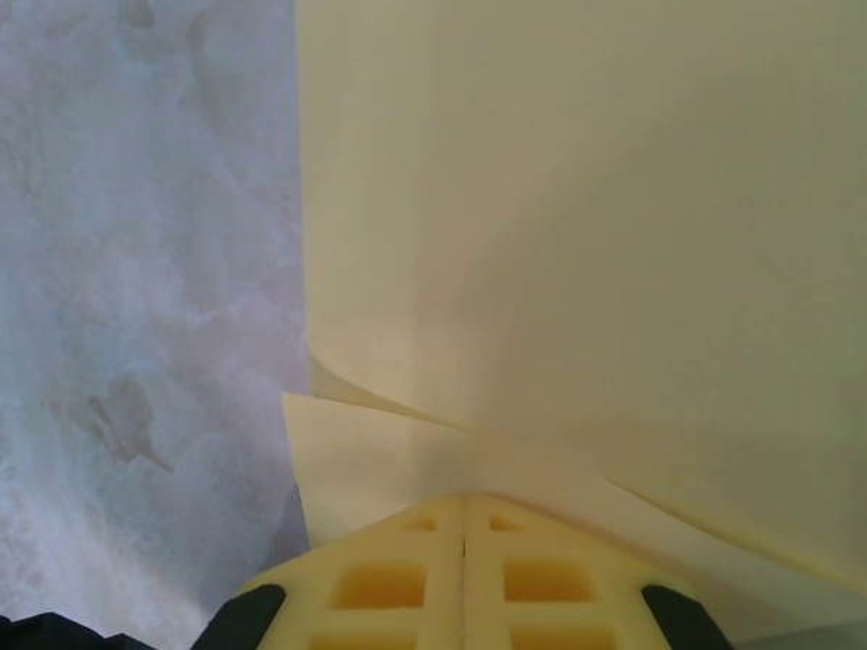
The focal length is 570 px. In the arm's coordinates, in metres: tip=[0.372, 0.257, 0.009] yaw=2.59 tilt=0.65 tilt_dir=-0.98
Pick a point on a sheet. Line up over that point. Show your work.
Sheet: at (609, 215)
Where the gripper would land: (471, 521)
Error right in the picture ≈ 0.022 m
Error up in the picture ≈ 0.051 m
Picture right, in the arm's axes = (cos(yaw), sin(yaw)) = (cos(2.59), sin(2.59)) = (-0.852, 0.524)
Picture up, in the arm's axes = (-sin(yaw), cos(yaw)) = (-0.524, -0.852)
Move = error right × picture right + error up × picture up = 0.022 × (-0.852, 0.524) + 0.051 × (-0.524, -0.852) = (-0.045, -0.032) m
Goal = tip + move = (0.372, 0.257) + (-0.045, -0.032) = (0.327, 0.225) m
Length of the move = √((-0.045)² + (-0.032)²) = 0.055 m
Lined up already (within 0.02 m)? 0.055 ≥ 0.02, so no
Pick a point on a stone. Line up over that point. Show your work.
Stone: at (145, 244)
Where the gripper would land: (471, 521)
Error right in the picture ≈ -0.092 m
Error up in the picture ≈ 0.042 m
Picture right, in the arm's axes = (cos(yaw), sin(yaw)) = (cos(2.59), sin(2.59)) = (-0.852, 0.524)
Picture up, in the arm's axes = (-sin(yaw), cos(yaw)) = (-0.524, -0.852)
Move = error right × picture right + error up × picture up = -0.092 × (-0.852, 0.524) + 0.042 × (-0.524, -0.852) = (0.056, -0.084) m
Goal = tip + move = (0.372, 0.257) + (0.056, -0.084) = (0.428, 0.173) m
Length of the move = √(0.056² + (-0.084)²) = 0.101 m
Lined up already (within 0.02 m)? 0.101 ≥ 0.02, so no
